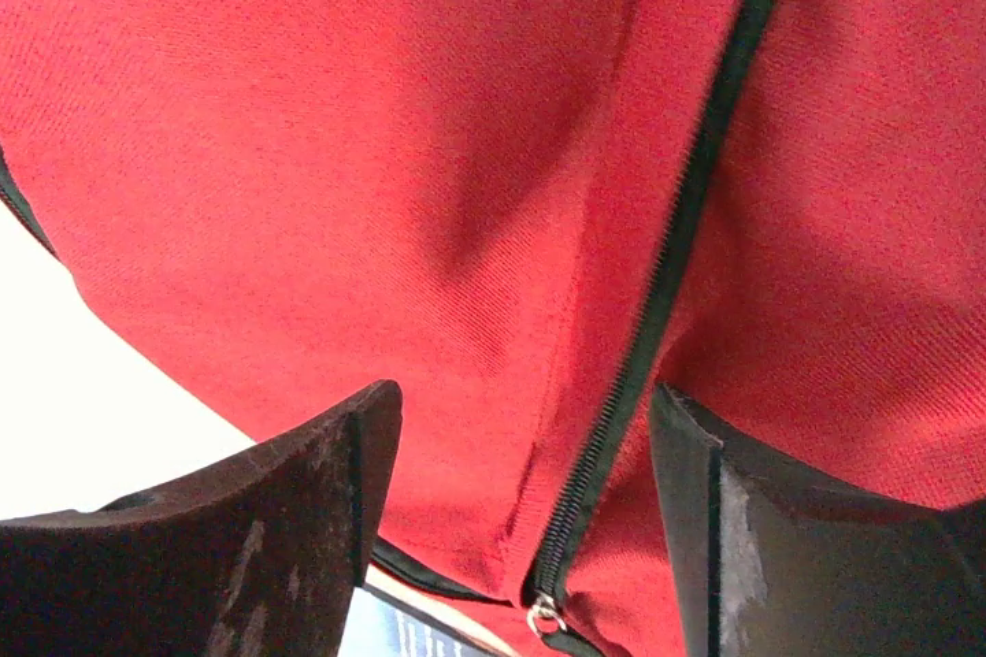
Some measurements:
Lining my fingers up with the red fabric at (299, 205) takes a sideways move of 6.2 centimetres left.
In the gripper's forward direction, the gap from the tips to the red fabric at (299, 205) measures 4.7 centimetres.
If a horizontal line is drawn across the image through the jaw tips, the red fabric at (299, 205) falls above it.
